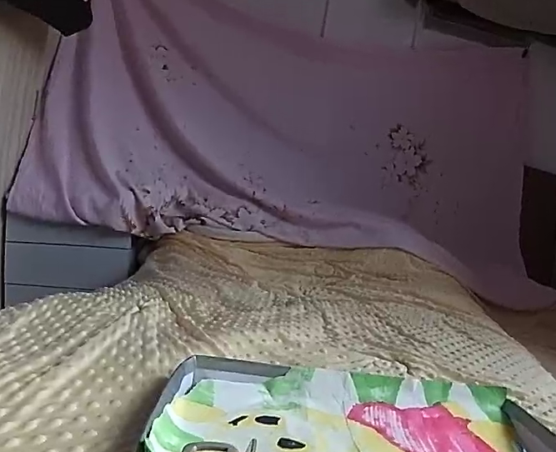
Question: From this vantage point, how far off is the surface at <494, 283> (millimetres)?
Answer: About 1527 mm

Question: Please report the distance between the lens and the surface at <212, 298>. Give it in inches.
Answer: About 36.7 in

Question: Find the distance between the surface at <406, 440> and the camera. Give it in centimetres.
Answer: About 42.8 cm

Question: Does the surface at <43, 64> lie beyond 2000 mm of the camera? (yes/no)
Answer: No

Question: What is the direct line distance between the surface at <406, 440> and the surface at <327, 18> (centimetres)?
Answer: About 175.5 cm

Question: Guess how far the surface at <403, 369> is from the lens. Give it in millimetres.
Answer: About 655 mm

